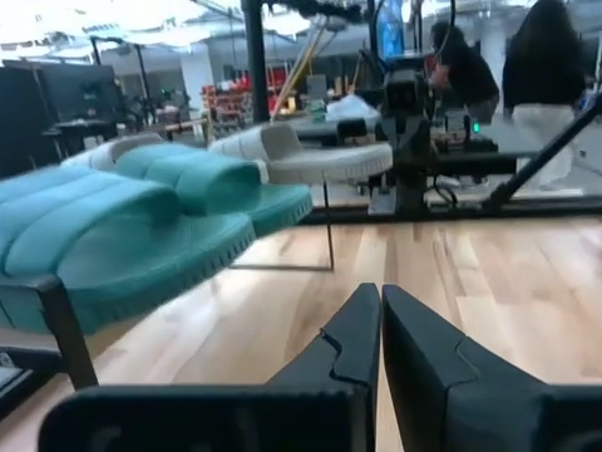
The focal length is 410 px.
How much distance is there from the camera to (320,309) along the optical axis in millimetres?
404

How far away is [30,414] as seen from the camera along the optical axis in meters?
0.336

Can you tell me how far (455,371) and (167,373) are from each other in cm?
34.0

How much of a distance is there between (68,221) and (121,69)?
430.9 centimetres

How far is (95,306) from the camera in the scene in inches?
8.52

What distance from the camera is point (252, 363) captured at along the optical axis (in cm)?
34.9

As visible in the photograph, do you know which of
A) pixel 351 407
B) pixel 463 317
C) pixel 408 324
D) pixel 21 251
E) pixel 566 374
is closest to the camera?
pixel 351 407

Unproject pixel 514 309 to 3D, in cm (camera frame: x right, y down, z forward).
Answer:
(19.9, 7.8, 35.8)

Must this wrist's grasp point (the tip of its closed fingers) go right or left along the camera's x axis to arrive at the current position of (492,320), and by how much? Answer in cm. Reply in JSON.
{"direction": "right", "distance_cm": 15.1}

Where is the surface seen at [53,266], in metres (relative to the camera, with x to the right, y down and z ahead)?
(-0.119, 0.020, 0.208)

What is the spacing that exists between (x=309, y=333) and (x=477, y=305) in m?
0.161

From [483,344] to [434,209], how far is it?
28.8 centimetres

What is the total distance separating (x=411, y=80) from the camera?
53.8 centimetres

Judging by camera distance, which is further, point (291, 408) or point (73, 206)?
point (73, 206)

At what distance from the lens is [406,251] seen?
1.596 ft

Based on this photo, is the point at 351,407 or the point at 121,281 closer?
the point at 351,407

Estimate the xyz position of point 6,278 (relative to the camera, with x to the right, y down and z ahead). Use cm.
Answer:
(-14.1, 2.5, 21.0)

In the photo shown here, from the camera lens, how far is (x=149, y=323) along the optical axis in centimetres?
43.0

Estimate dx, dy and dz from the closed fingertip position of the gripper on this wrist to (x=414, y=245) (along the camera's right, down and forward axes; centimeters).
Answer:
(12.1, 0.4, 39.0)

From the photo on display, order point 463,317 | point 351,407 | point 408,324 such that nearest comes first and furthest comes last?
1. point 351,407
2. point 408,324
3. point 463,317

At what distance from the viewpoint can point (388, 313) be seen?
8.7cm

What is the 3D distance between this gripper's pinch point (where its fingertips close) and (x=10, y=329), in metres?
0.208

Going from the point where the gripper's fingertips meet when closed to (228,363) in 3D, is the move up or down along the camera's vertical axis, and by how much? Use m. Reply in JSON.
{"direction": "down", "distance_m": 0.098}

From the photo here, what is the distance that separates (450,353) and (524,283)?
38.6 centimetres

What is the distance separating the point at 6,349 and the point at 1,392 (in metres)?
0.172

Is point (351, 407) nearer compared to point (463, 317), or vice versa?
point (351, 407)

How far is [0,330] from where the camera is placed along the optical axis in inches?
8.96
